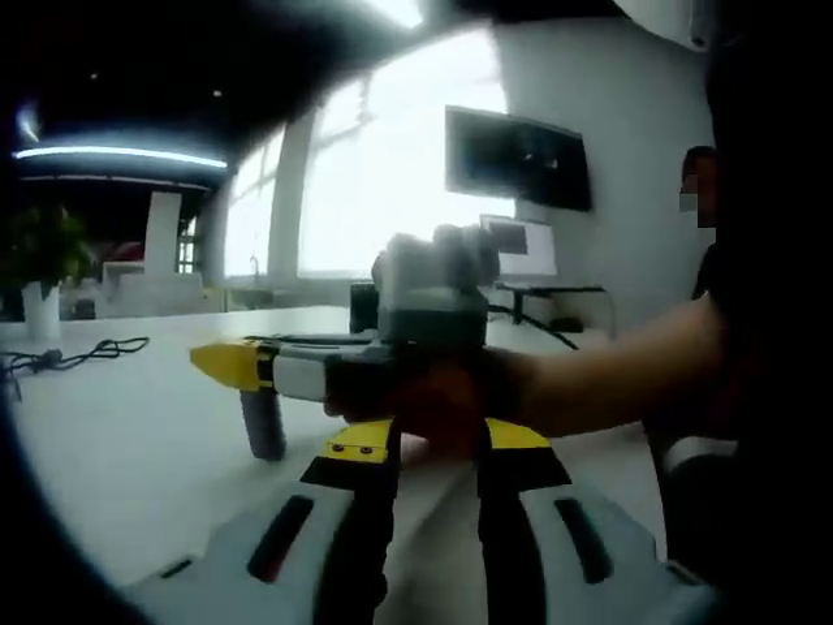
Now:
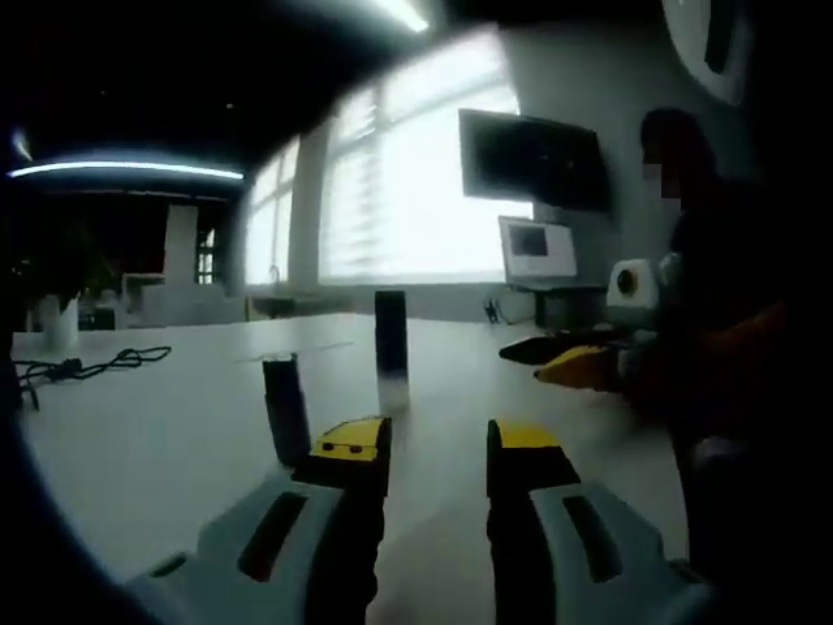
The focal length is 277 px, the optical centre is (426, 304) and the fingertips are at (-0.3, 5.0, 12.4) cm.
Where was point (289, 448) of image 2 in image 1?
[265, 442]
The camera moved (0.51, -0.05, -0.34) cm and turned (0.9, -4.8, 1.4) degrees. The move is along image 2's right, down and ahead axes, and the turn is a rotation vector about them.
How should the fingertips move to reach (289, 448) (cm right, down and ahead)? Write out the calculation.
Same point in image 1: (265, 442)
Lens distortion: too large to triangulate
Depth by eye: about 15.5 cm
Right of the camera: about -9.4 cm
Down from the camera: about 9.9 cm
From the fingertips = (right, down, depth) - fingertips = (-9.4, 9.9, 15.5) - (-0.3, 5.0, 12.4) = (-9.1, 4.9, 3.1) cm
If I closed now, would that point be between the fingertips? no
